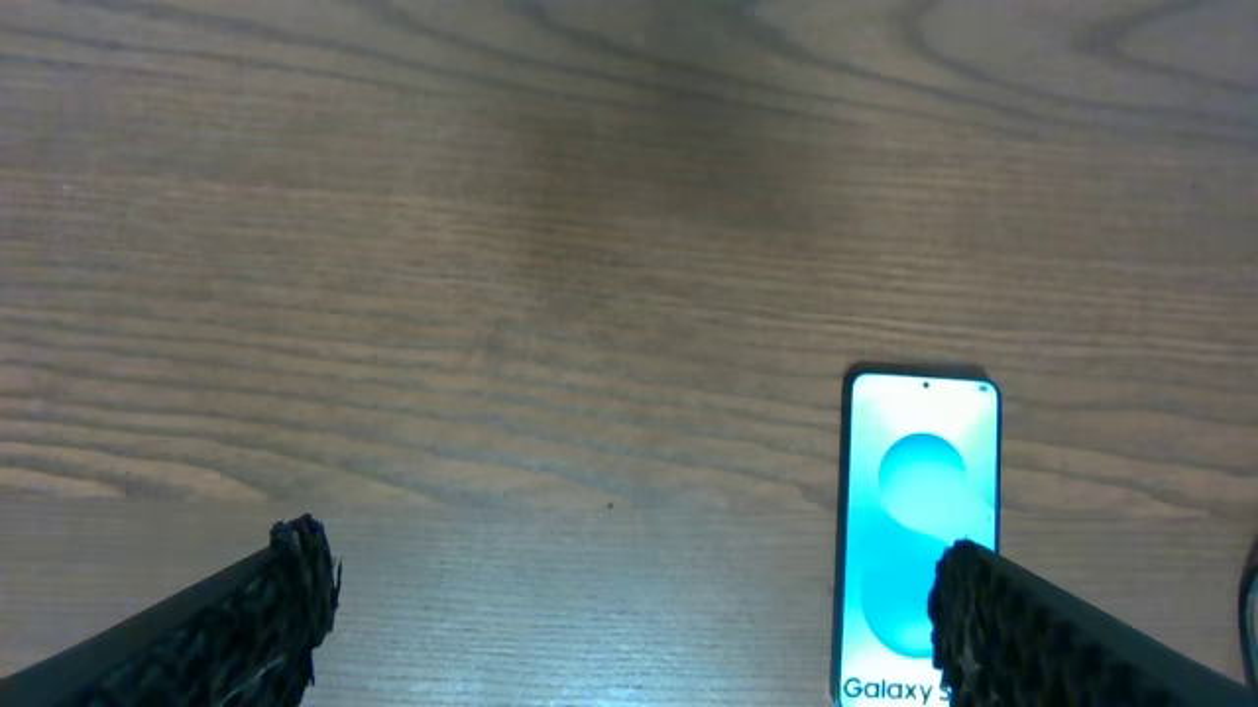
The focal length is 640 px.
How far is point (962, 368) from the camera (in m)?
0.312
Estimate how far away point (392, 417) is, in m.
0.287
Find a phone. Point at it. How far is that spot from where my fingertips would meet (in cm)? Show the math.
Where the fingertips would meet: at (627, 580), depth ~ 9.5 cm
Phone: at (918, 452), depth ~ 29.7 cm
Ahead = object depth - fingertip depth = 29.7 - 9.5 = 20.2 cm
Right of the fingertips ~ 13.4 cm
Down from the fingertips ~ 1.2 cm
Straight-line distance = sqrt(ahead**2 + right**2 + down**2) = sqrt(20.2**2 + 13.4**2 + 1.2**2) = 24.3 cm
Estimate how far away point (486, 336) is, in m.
0.294
